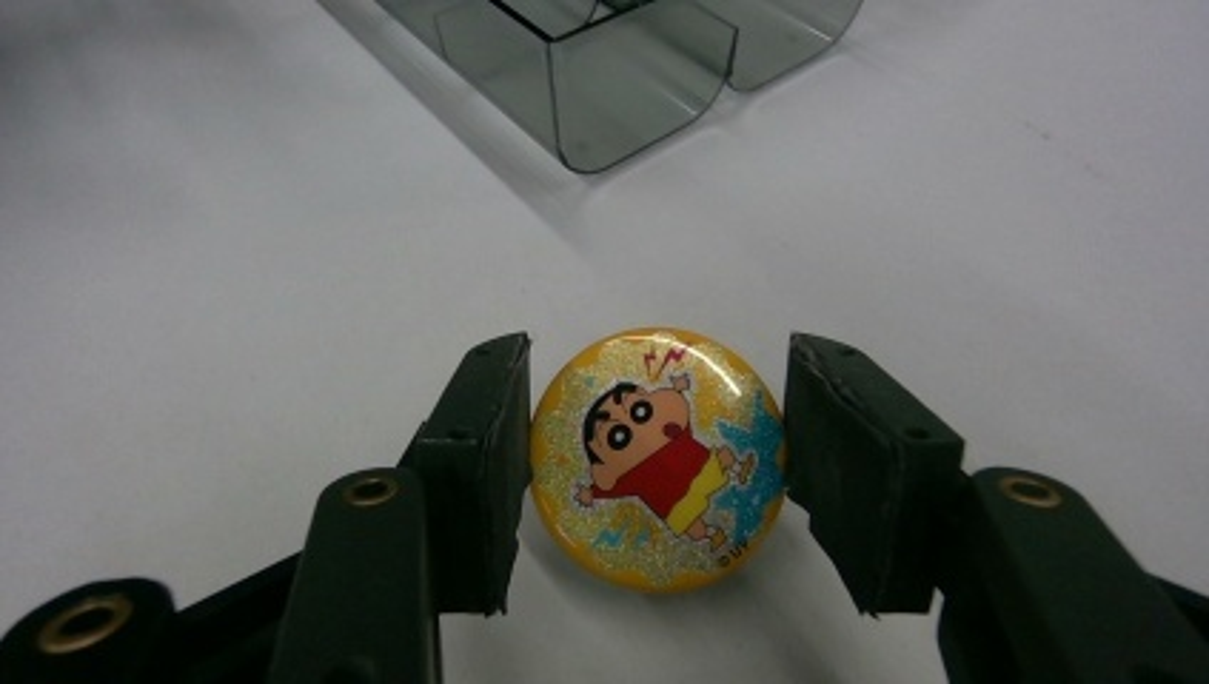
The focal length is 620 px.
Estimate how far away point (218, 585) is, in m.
0.11
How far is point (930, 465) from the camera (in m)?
0.07
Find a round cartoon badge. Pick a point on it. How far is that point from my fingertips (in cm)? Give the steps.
Where the fingertips would meet: at (652, 377), depth ~ 11.2 cm
Round cartoon badge: at (657, 420), depth ~ 8.8 cm
Forward = object depth - fingertip depth = 8.8 - 11.2 = -2.4 cm
Right of the fingertips ~ -0.1 cm
Down from the fingertips ~ 0.5 cm
Total distance = sqrt(forward**2 + right**2 + down**2) = sqrt((-2.4)**2 + (-0.1)**2 + 0.5**2) = 2.5 cm
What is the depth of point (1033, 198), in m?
0.17
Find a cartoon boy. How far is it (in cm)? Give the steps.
Position in the image: (651, 463)
Opposite edges: (586, 424), (745, 479)
Size in the image = sqrt((745 - 586)**2 + (479 - 424)**2) = 168 px
Physical size ~ 2.3 cm
Depth = focal length * physical size / size in the image = 620 * 2.3 / 168 = 8.5 cm
